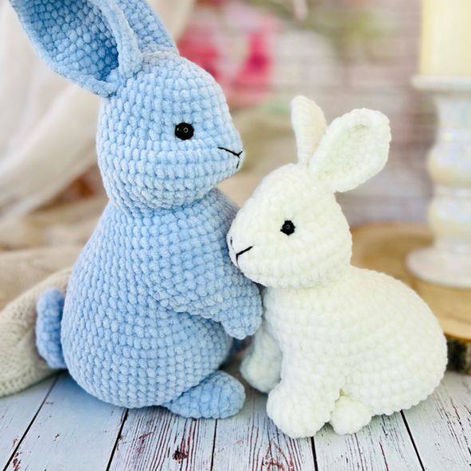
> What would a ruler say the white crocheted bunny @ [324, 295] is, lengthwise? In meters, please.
0.233 meters
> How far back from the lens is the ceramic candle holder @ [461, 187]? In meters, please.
0.890 meters
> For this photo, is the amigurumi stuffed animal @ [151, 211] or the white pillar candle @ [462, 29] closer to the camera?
The amigurumi stuffed animal
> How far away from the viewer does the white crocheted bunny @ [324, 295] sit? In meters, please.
0.703 meters
